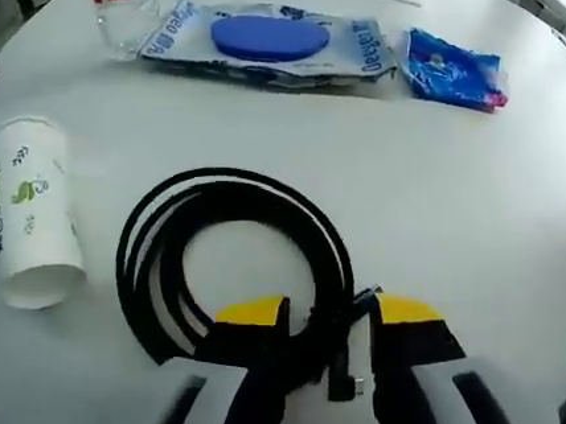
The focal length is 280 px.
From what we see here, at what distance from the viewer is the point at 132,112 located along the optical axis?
0.174 metres

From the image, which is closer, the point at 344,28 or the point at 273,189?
the point at 273,189

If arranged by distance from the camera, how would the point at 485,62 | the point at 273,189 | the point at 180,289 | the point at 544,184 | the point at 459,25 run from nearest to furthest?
the point at 180,289
the point at 273,189
the point at 544,184
the point at 485,62
the point at 459,25

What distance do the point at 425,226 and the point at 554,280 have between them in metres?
0.135

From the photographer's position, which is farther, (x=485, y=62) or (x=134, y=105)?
(x=485, y=62)

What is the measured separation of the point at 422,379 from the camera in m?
0.057

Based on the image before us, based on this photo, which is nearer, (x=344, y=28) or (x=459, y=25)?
(x=344, y=28)

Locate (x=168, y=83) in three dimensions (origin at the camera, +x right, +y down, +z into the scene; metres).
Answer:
(-0.093, -0.095, 0.189)

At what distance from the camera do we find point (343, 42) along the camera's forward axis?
0.211m

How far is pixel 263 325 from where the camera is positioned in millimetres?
89

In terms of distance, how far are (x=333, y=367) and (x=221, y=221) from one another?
91 mm

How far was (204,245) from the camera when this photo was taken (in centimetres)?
14.0

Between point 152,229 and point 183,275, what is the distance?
0.099 ft

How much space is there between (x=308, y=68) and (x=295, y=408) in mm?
217

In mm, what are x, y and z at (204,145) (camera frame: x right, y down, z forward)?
(-50, -39, 166)

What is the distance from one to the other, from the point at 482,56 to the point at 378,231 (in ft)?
0.791

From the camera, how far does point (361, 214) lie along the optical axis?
0.154m

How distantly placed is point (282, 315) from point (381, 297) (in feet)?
0.126

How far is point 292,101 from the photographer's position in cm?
18.8

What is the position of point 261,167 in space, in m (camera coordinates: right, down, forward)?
(-0.013, -0.026, 0.163)

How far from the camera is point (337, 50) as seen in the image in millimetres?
207

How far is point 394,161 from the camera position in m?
0.172

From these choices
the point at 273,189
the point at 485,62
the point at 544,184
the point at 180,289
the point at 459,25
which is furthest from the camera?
the point at 459,25
